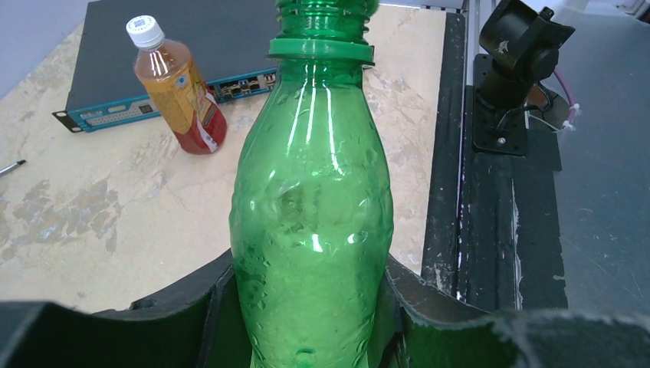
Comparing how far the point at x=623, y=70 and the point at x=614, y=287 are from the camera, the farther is the point at x=623, y=70.
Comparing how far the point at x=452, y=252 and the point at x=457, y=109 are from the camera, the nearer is the point at x=452, y=252.
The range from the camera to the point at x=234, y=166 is 45.7 cm.
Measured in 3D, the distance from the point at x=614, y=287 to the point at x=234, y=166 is 46.8 cm.
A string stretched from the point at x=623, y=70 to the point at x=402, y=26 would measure 35.9 cm.
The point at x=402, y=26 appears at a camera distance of 60.8 cm.
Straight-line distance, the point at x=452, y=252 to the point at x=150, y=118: 47.5 cm.
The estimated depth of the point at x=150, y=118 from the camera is 51.0 cm.
